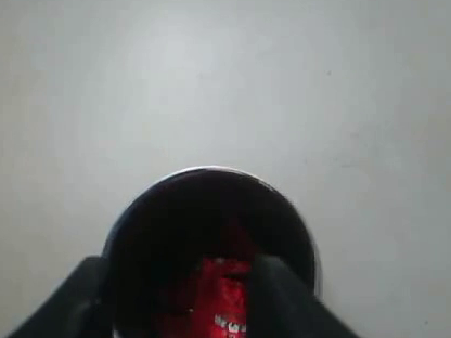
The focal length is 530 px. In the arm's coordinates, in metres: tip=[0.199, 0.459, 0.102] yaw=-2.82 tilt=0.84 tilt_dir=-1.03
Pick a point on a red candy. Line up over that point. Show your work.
Red candy: pixel (213, 332)
Going straight down, the gripper lands at: (224, 333)
Gap right in the picture ~ -0.004 m
Gap up in the picture ~ 0.001 m
Picture right, in the arm's axes = (cos(yaw), sin(yaw)) = (cos(-2.82), sin(-2.82)) = (-0.949, -0.316)
Picture up, in the arm's axes = (-sin(yaw), cos(yaw)) = (0.316, -0.949)
Move = gap right * picture right + gap up * picture up = -0.004 * (-0.949, -0.316) + 0.001 * (0.316, -0.949) = (0.004, 0.000) m
Goal = tip + move = (0.199, 0.459) + (0.004, 0.000) = (0.203, 0.459) m
Length of the move = sqrt(0.004**2 + 0.000**2) = 0.004 m
Already lined up (within 0.02 m)? 0.004 < 0.02, so yes
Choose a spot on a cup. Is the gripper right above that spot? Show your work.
Cup: pixel (207, 174)
Going straight down, the gripper lands at: (224, 333)
Gap right in the picture ~ 0.000 m
Gap up in the picture ~ 0.046 m
Picture right, in the arm's axes = (cos(yaw), sin(yaw)) = (cos(-2.82), sin(-2.82)) = (-0.949, -0.316)
Picture up, in the arm's axes = (-sin(yaw), cos(yaw)) = (0.316, -0.949)
Move = gap right * picture right + gap up * picture up = 0.000 * (-0.949, -0.316) + 0.046 * (0.316, -0.949) = (0.015, -0.044) m
Goal = tip + move = (0.199, 0.459) + (0.015, -0.044) = (0.214, 0.415) m
Length of the move = sqrt(0.015**2 + (-0.044)**2) = 0.046 m
Lined up (within 0.02 m)? 0.046 >= 0.02, so no
